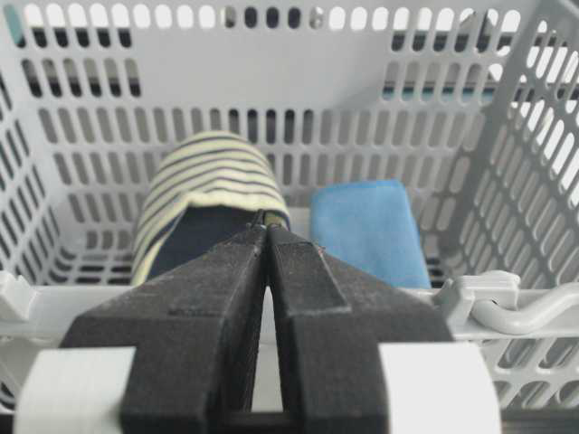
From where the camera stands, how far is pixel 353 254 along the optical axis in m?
0.41

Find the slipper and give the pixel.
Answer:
(206,203)

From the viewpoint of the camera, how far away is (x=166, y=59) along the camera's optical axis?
419 millimetres

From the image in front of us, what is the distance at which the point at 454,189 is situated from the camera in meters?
0.52

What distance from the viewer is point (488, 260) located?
0.47m

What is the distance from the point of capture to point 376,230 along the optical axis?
42.5cm

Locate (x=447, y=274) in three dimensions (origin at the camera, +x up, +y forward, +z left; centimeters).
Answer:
(-5.6, 52.6, -15.4)

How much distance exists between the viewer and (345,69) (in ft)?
1.41

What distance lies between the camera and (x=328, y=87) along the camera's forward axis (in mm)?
442

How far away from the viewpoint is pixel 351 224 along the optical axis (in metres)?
0.43
